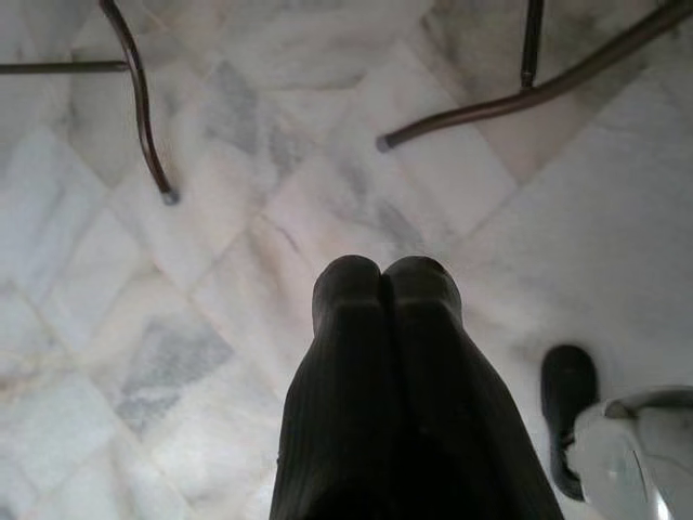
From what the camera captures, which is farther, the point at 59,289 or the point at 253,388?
the point at 59,289

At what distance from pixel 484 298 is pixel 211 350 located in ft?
1.48

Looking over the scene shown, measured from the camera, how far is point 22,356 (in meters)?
0.87

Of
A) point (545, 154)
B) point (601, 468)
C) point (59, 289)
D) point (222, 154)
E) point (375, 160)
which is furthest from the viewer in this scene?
point (59, 289)

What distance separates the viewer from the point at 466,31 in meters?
0.69

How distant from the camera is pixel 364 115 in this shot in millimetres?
715

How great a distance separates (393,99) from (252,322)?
0.42m

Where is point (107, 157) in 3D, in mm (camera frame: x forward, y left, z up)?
(860, 472, 198)

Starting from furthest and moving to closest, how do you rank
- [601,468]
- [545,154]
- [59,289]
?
[59,289]
[545,154]
[601,468]

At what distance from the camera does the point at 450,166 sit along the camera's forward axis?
0.67m

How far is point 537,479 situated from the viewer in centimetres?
6.3

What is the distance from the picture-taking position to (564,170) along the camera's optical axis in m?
0.62

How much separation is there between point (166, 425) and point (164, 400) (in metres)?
0.04

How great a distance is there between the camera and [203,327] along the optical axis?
2.485 feet

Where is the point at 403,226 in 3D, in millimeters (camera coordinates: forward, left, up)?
(677, -79, 49)

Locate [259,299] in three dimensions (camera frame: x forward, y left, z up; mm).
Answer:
(732, 151, -66)

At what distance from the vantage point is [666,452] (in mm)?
244

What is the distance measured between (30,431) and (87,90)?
2.222 ft

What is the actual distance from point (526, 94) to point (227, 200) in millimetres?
499

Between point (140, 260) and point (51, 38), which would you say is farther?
point (51, 38)

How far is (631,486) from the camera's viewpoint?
0.27 meters

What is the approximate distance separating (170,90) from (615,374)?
2.865 ft

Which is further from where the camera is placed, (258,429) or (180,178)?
(180,178)
